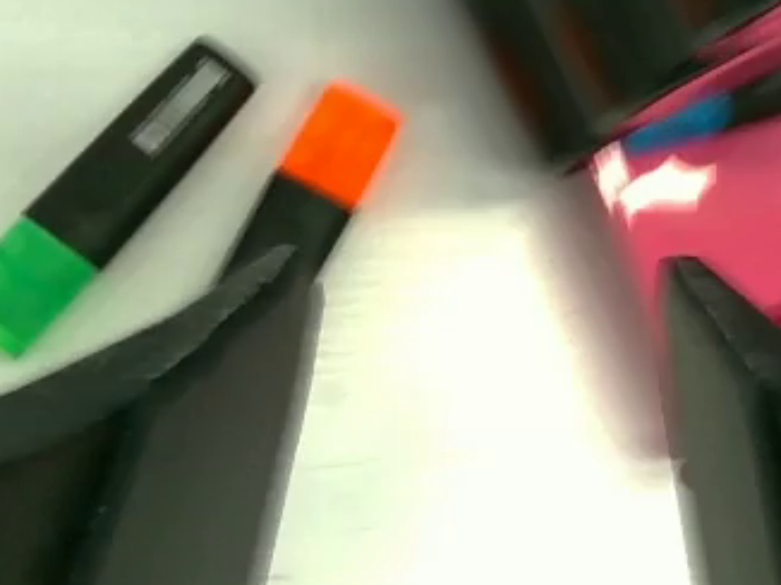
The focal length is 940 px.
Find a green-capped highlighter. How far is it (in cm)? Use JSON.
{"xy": [106, 197], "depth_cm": 26.8}
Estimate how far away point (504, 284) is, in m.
0.303
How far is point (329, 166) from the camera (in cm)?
28.4
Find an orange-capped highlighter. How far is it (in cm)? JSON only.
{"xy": [324, 161], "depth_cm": 28.4}
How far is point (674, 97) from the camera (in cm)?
22.6
